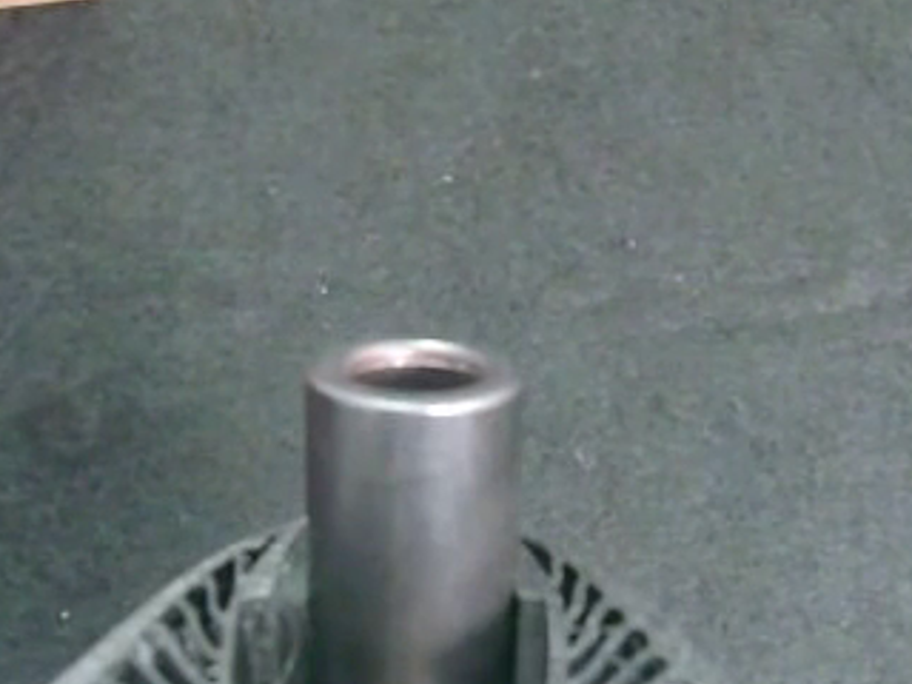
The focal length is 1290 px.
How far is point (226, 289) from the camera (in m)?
0.21
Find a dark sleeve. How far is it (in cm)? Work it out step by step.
Location: (411, 534)
Edges: (312, 558), (511, 558)
Apparent size = 511 - 312 = 199 px
Real size ≈ 1.8 cm
Depth = focal length · real size / apparent size = 1290 · 1.8 / 199 = 11.7 cm
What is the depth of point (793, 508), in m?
0.20
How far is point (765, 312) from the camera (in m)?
0.21
